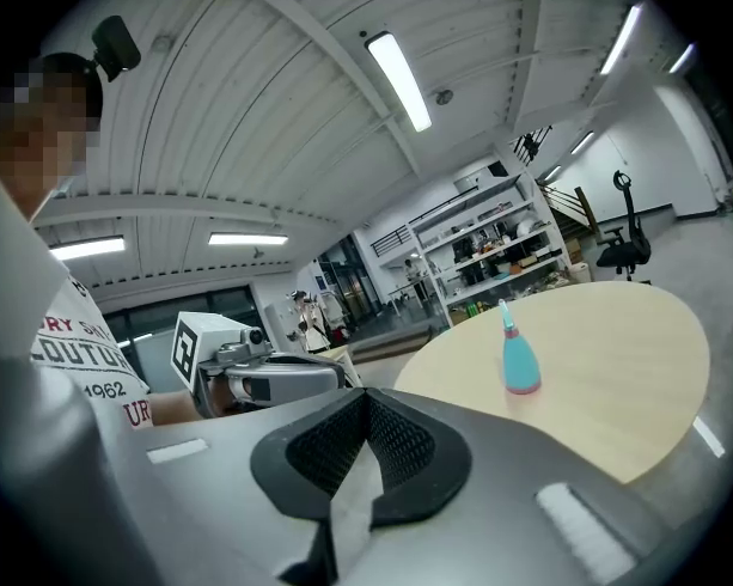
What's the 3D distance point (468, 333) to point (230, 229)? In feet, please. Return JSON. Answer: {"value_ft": 10.2}
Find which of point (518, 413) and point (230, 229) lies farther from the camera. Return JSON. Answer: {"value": "point (230, 229)"}
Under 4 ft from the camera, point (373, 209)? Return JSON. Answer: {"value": false}
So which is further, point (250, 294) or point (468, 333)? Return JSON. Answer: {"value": "point (250, 294)"}
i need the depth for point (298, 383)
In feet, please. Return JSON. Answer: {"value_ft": 0.5}
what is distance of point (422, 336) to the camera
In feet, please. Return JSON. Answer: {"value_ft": 9.8}
